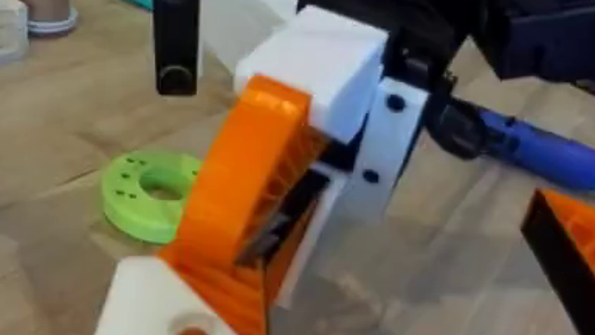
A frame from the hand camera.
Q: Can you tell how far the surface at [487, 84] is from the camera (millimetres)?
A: 803 millimetres
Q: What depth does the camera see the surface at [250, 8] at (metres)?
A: 0.271 metres
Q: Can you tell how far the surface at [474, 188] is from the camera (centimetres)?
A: 56.3 centimetres
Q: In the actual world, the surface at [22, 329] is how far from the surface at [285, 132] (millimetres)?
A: 221 millimetres
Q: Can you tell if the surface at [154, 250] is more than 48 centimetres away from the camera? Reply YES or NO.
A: NO
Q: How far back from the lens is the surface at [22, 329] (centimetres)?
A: 29.7 centimetres
